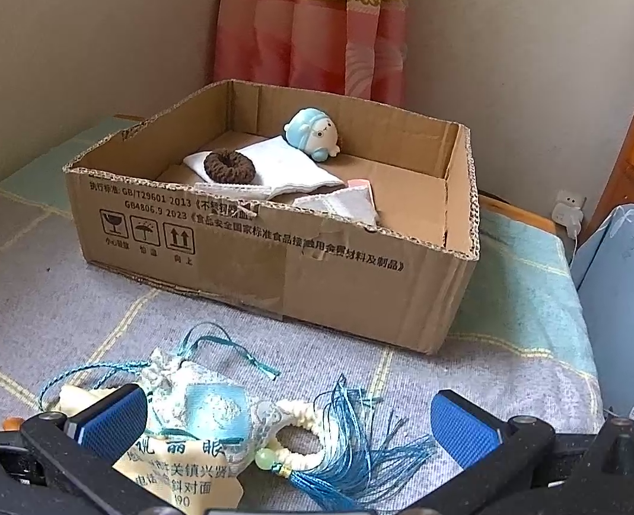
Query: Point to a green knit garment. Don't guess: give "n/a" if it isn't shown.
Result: n/a
Query: Which has more distance from the camera: the point at 369,210 or the point at 583,50?
Result: The point at 583,50.
